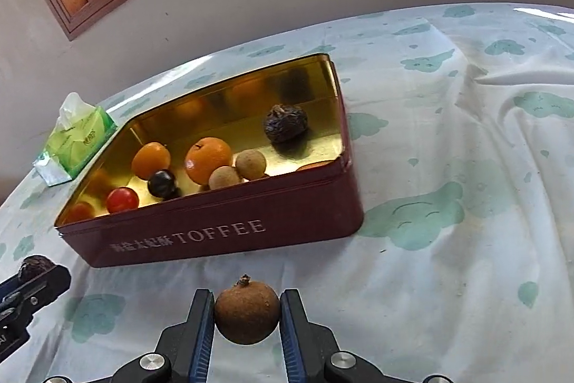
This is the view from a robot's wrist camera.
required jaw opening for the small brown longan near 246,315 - 0.025 metres
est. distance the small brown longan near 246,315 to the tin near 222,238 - 0.094 metres
